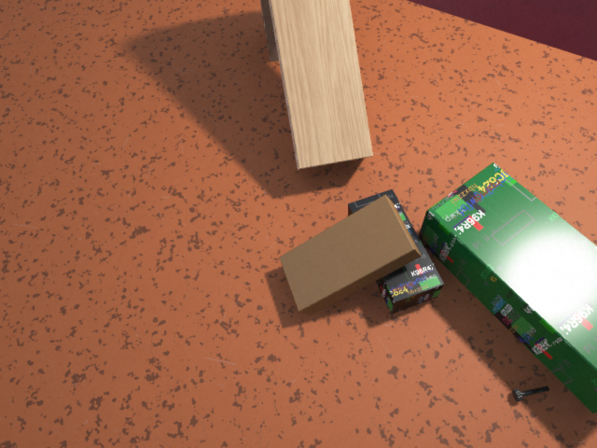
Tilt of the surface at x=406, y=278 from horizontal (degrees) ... 0
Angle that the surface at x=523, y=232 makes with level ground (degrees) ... 0
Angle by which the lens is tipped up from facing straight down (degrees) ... 30
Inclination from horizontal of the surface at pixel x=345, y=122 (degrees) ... 36
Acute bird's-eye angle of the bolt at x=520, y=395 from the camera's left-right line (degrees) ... 11
